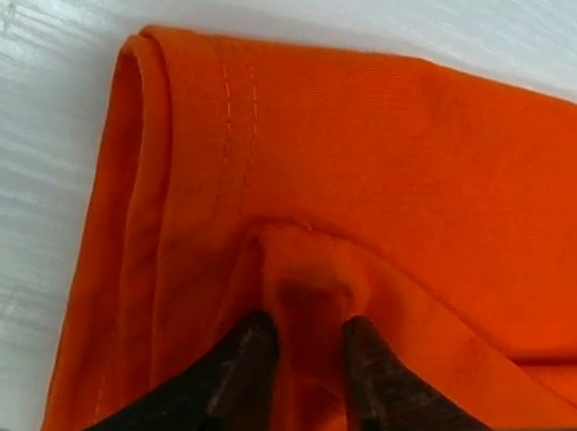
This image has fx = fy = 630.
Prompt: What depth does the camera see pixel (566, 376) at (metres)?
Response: around 0.170 metres

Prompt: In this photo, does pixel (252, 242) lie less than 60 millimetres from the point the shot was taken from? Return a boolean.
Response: false

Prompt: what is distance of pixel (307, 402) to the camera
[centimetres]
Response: around 15.2 centimetres

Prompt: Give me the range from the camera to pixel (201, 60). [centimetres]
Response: around 12.7 centimetres

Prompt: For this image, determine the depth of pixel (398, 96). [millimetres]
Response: around 144 millimetres

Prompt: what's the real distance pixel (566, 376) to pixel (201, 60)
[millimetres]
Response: around 129 millimetres

